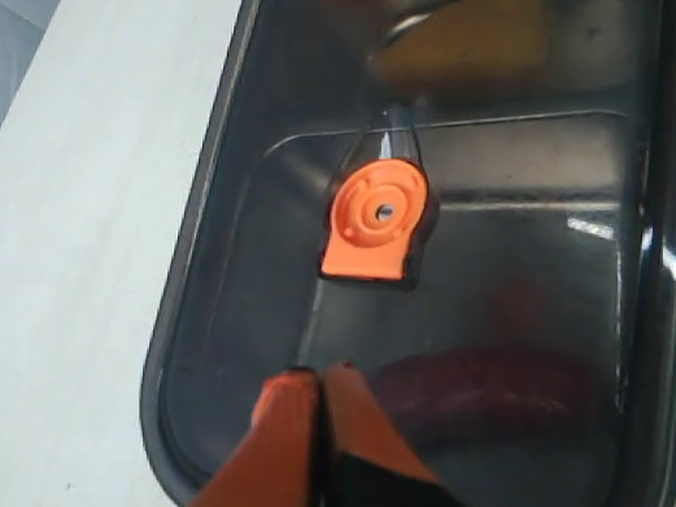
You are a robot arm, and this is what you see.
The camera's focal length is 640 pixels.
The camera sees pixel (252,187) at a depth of 23.3 cm.
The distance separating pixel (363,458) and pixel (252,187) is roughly 16.1 cm.
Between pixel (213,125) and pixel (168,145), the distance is 12.4 cm.
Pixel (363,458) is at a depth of 8.5 cm.
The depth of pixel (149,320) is 30.4 cm.
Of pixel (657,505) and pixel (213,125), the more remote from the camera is pixel (213,125).
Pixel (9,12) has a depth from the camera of 51.4 cm.
